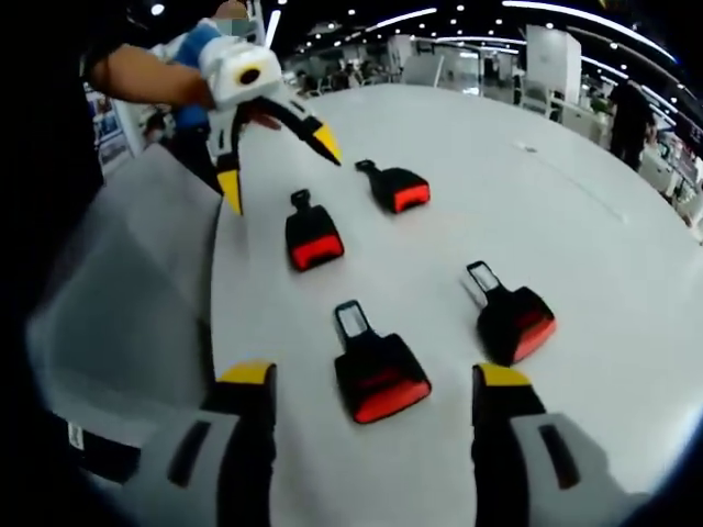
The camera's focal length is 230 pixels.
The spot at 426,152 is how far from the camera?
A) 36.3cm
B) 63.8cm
A
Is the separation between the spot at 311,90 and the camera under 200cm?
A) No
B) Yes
A
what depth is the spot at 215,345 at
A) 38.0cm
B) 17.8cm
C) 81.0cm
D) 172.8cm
B
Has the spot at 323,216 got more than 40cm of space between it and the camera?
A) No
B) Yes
A
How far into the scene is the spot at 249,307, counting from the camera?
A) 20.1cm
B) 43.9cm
A
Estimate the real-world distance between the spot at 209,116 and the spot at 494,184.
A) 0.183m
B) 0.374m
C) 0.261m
B
